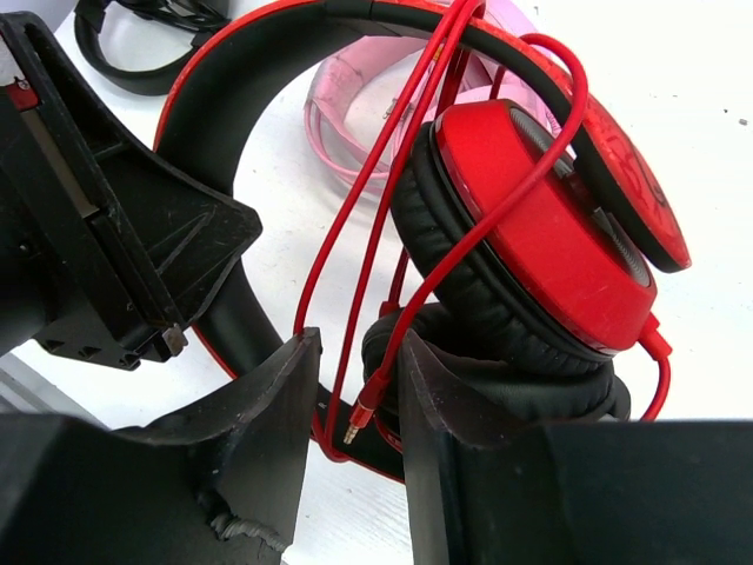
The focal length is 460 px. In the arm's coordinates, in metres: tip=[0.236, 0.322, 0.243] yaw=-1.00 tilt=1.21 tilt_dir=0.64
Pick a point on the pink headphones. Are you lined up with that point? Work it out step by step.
Pink headphones: pixel (344, 73)
Going straight down, the gripper lands at: (358, 341)
Error right in the picture ≈ -0.058 m
Error up in the picture ≈ 0.285 m
Picture right, in the arm's axes = (cos(yaw), sin(yaw)) = (cos(-1.00), sin(-1.00)) = (0.540, -0.841)
Picture up, in the arm's axes = (-sin(yaw), cos(yaw)) = (0.841, 0.540)
Move = error right · picture right + error up · picture up = -0.058 · (0.540, -0.841) + 0.285 · (0.841, 0.540) = (0.208, 0.203) m
New position = tip + move = (0.236, 0.322) + (0.208, 0.203) = (0.444, 0.525) m
Distance to move = √(0.208² + 0.203²) = 0.291 m
Lined up (within 0.02 m)? 0.291 ≥ 0.02, so no
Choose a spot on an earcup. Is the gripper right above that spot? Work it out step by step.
Earcup: pixel (479, 293)
Going straight down, the gripper lands at: (358, 341)
Error right in the picture ≈ 0.039 m
Error up in the picture ≈ 0.003 m
Picture right, in the arm's axes = (cos(yaw), sin(yaw)) = (cos(-1.00), sin(-1.00)) = (0.540, -0.841)
Picture up, in the arm's axes = (-sin(yaw), cos(yaw)) = (0.841, 0.540)
Move = error right · picture right + error up · picture up = 0.039 · (0.540, -0.841) + 0.003 · (0.841, 0.540) = (0.024, -0.031) m
New position = tip + move = (0.236, 0.322) + (0.024, -0.031) = (0.260, 0.291) m
Distance to move = √(0.024² + (-0.031)²) = 0.039 m
Lined up (within 0.02 m)? 0.039 ≥ 0.02, so no
